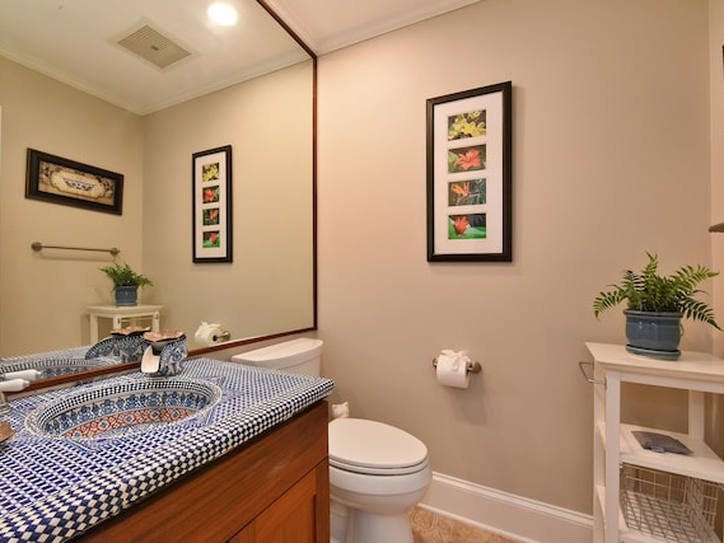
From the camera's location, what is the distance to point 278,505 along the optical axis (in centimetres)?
81

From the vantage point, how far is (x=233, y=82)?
1.62 m

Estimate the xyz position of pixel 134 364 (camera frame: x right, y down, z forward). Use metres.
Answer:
(-0.76, 0.31, 1.17)

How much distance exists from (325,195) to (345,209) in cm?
16

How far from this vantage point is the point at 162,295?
1257 mm

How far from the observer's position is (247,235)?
5.66 feet

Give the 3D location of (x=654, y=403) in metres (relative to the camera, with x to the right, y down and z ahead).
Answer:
(1.09, 0.50, 1.37)

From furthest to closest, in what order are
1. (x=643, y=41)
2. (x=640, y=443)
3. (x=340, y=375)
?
(x=340, y=375) > (x=643, y=41) > (x=640, y=443)

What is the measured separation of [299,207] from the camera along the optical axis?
1.97 meters

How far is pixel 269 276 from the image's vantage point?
1.83 meters

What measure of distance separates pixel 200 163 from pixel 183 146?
10cm

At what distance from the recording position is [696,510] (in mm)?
1199

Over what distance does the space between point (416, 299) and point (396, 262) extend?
21cm

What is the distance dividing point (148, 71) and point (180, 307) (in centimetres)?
86

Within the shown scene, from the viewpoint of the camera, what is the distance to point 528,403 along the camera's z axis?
61.2 inches

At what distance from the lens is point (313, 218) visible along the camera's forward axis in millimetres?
2010

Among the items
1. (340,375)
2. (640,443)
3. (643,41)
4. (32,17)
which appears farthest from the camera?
(340,375)

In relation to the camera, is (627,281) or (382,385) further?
(382,385)

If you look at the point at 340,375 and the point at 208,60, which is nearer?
the point at 208,60

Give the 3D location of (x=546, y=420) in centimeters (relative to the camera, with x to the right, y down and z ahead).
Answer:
(77, 63, 153)

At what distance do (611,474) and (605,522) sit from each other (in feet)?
0.55

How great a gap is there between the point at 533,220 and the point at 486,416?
0.89m

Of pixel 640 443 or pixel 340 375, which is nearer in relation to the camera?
pixel 640 443
